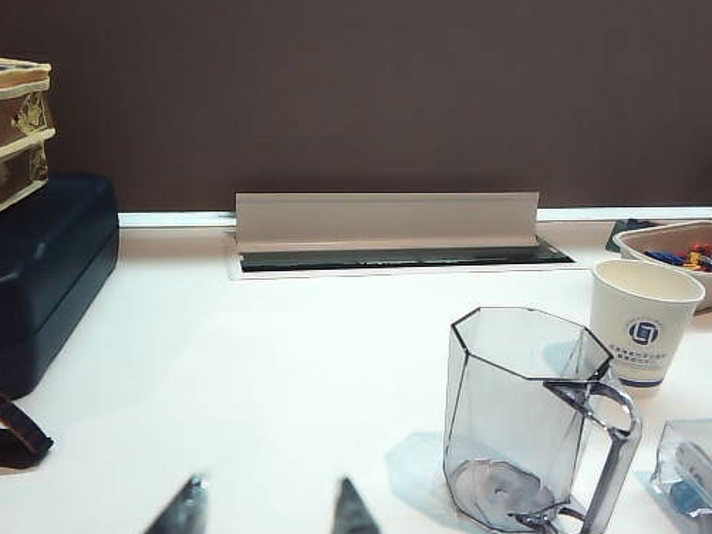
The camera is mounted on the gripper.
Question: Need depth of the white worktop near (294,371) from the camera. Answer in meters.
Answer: 0.485 meters

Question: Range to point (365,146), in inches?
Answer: 29.3 inches

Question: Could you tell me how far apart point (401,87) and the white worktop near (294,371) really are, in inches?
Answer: 15.1 inches

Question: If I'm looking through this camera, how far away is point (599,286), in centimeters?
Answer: 47.9 centimeters

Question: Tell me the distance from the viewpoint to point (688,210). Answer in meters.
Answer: 0.907 meters

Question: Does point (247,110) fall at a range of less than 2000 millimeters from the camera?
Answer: yes

